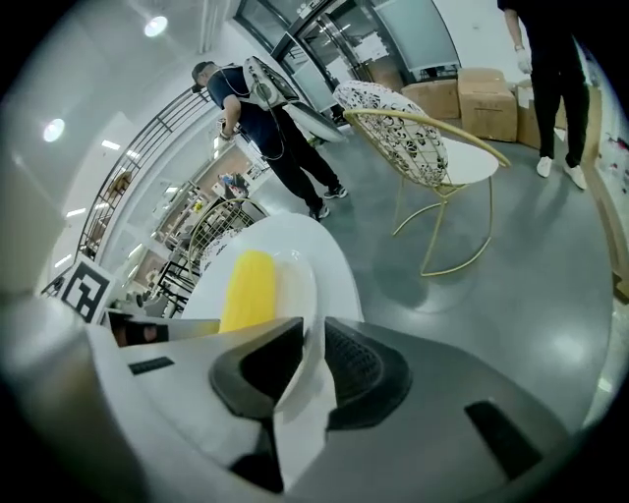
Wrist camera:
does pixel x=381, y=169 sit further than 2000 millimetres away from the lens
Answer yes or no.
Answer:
No.
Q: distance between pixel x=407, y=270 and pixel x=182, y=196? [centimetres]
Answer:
Around 535.2 centimetres.
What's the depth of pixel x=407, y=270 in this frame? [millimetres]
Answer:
Around 695 millimetres.
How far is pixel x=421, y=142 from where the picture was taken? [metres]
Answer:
Around 0.233 metres.
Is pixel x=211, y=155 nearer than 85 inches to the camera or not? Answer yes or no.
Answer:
No.
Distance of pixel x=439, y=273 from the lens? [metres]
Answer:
Around 0.587 metres.
